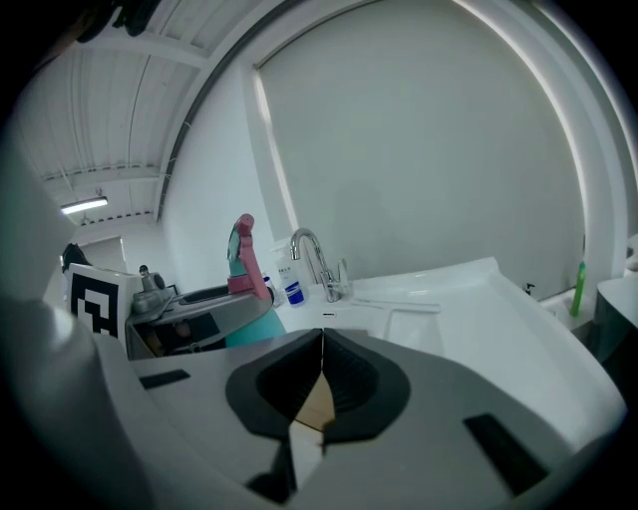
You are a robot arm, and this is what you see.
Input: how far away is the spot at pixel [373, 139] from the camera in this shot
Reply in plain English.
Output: It's about 0.538 m away.
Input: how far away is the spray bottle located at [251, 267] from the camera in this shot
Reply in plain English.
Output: It's about 0.124 m away.
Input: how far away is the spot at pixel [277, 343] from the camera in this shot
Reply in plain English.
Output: It's about 0.078 m away.
